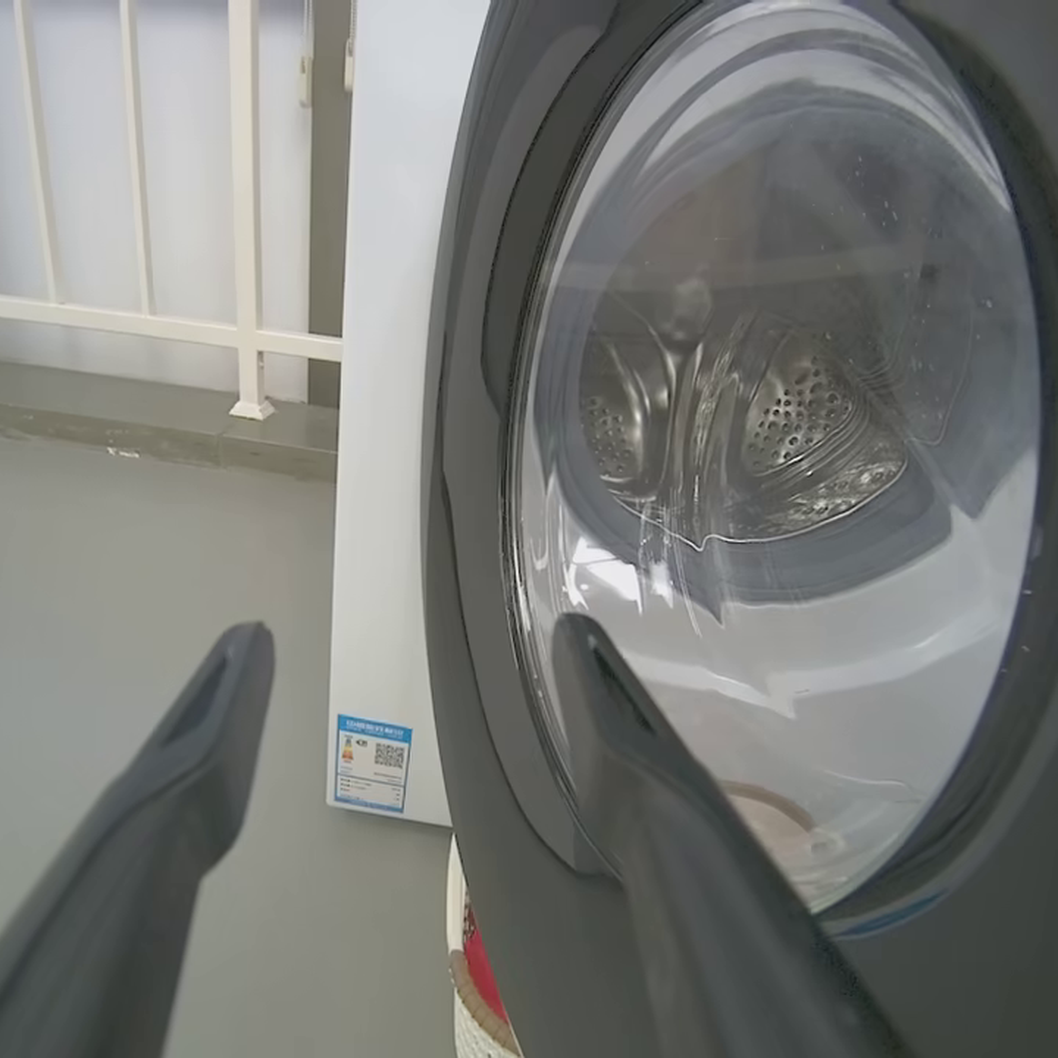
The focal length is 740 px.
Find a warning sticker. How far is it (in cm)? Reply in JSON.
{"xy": [372, 744], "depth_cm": 62.9}
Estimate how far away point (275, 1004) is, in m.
0.544
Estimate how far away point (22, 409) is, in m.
1.337
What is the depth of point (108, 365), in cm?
143.8
